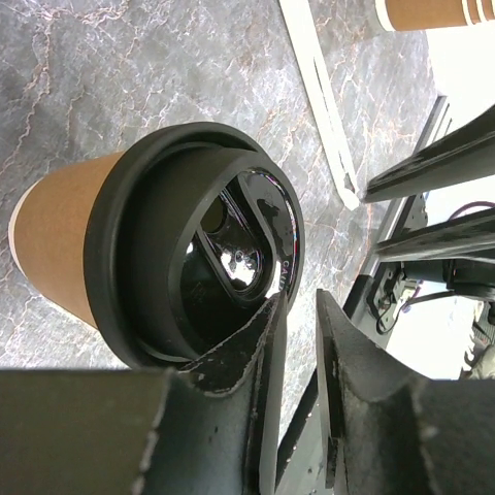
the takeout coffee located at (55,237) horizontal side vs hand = left
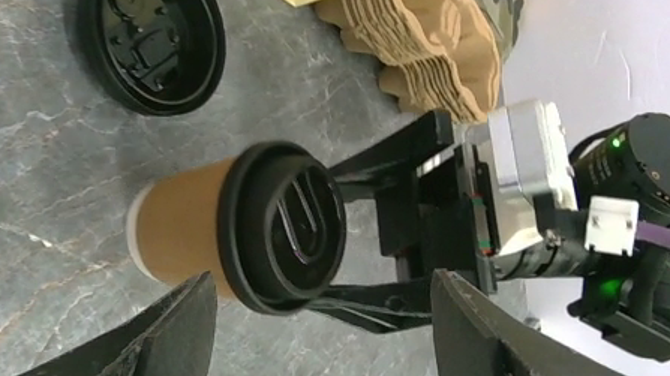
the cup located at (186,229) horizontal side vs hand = left
